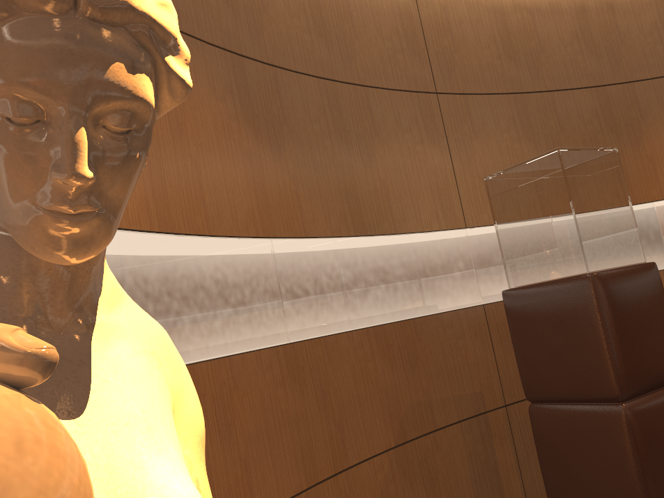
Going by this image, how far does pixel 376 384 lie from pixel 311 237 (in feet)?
2.24

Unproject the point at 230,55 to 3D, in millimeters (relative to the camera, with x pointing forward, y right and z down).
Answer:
(2395, -393, -753)

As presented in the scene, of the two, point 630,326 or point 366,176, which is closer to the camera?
point 630,326

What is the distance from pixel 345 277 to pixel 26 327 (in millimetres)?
2188

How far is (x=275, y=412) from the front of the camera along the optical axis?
2.15 m

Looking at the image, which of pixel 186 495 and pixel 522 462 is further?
pixel 522 462

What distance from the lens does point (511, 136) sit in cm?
350

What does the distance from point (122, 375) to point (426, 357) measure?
8.08 ft

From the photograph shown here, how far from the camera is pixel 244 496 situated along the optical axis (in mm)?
1925

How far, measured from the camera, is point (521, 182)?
258 centimetres

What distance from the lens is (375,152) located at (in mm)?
2959

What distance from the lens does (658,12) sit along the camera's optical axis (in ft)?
12.7

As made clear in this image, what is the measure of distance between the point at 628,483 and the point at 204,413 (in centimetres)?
156

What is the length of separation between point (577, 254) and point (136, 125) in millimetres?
2214

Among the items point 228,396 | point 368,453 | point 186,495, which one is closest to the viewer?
point 186,495

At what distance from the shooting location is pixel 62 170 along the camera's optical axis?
0.43 meters

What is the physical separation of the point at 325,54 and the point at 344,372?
1.46 metres

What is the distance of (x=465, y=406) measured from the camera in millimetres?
2963

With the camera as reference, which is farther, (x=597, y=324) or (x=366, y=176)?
(x=366, y=176)

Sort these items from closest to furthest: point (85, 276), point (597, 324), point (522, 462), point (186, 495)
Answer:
point (186, 495) → point (85, 276) → point (597, 324) → point (522, 462)

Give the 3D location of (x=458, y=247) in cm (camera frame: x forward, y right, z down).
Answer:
(317, 64, -1)

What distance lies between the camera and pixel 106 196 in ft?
1.54

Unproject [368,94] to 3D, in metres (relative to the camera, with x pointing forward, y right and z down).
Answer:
(3.02, 0.18, -0.76)
